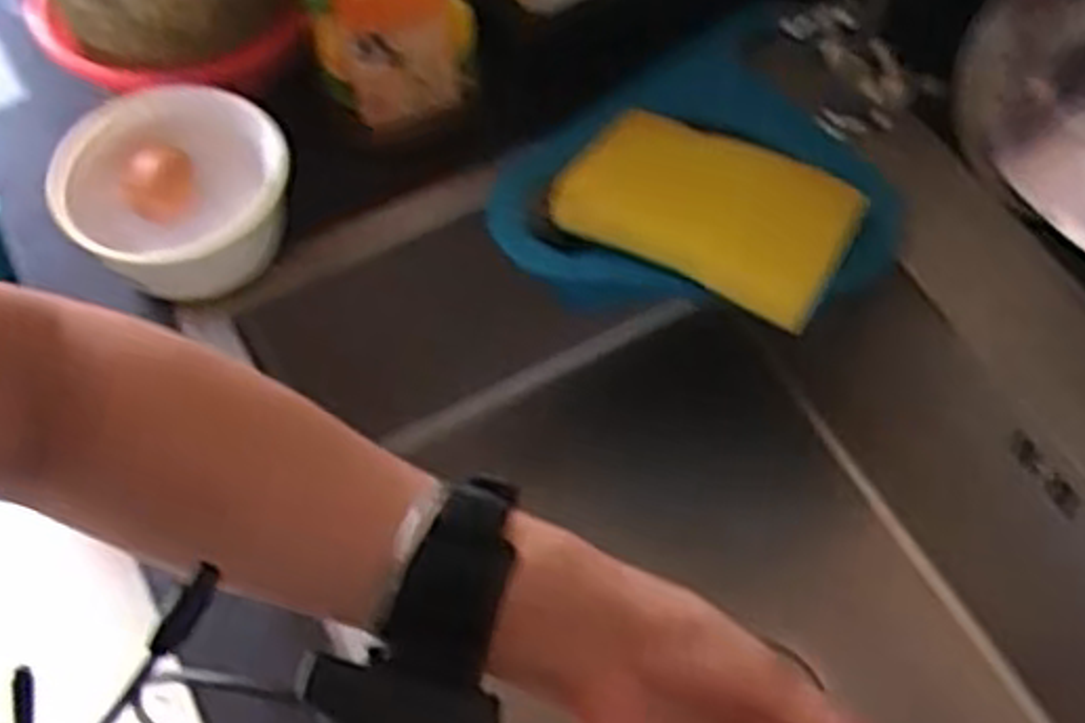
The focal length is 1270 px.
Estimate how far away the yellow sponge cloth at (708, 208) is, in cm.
72.0
